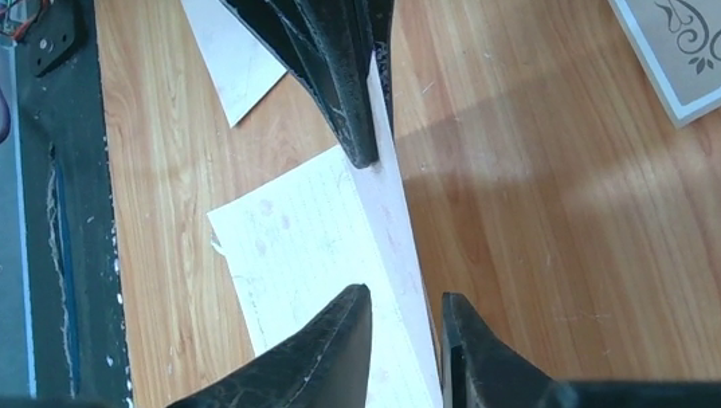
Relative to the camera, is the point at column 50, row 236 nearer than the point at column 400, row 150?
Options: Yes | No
No
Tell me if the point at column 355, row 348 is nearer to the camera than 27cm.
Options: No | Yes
Yes
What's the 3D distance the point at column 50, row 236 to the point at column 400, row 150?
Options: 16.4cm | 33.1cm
33.1cm
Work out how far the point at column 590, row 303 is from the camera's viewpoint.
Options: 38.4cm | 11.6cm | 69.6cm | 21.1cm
21.1cm
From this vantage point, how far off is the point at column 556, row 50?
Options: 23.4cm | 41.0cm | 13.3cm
23.4cm
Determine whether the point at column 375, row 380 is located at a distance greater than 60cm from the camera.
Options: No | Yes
No
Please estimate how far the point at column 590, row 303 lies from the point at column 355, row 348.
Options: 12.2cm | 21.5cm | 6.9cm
12.2cm
